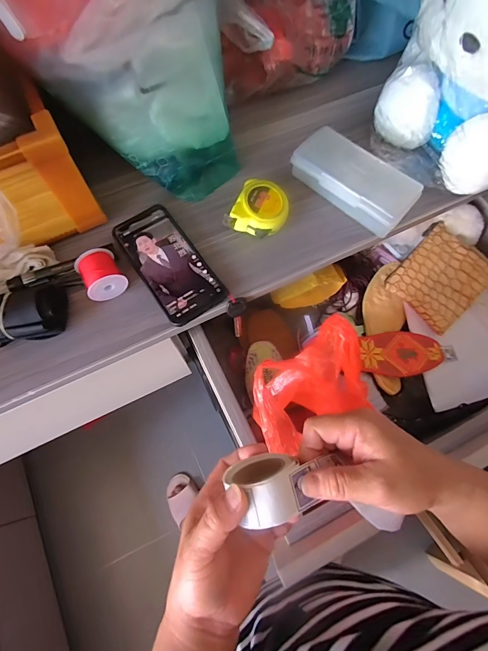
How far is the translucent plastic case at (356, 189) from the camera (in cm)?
47.2
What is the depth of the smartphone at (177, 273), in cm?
45.0
